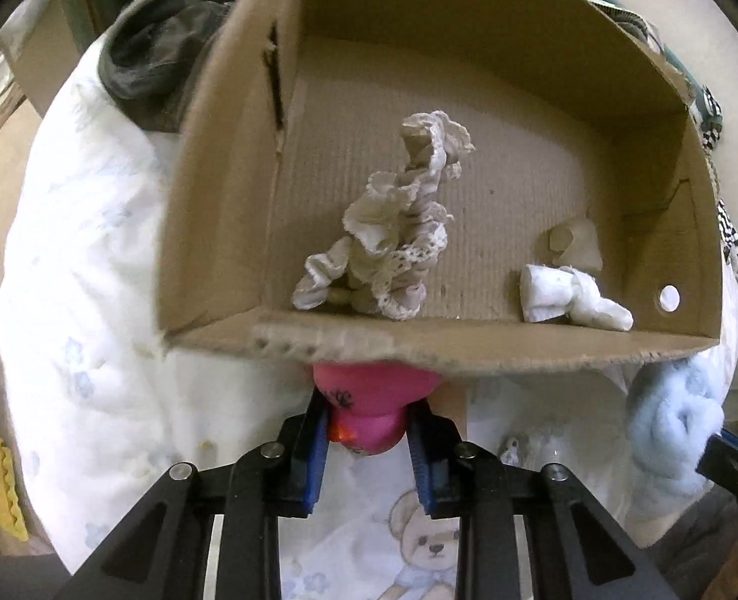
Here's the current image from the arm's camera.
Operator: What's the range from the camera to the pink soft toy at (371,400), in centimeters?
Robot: About 9.0 centimeters
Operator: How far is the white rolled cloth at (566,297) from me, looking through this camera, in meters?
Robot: About 0.156 meters
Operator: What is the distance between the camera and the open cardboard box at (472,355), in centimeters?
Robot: About 5.8 centimeters
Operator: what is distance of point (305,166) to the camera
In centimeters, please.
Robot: About 14.2 centimeters
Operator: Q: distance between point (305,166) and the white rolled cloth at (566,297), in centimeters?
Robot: About 16.2 centimeters
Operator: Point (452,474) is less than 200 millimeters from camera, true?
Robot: Yep
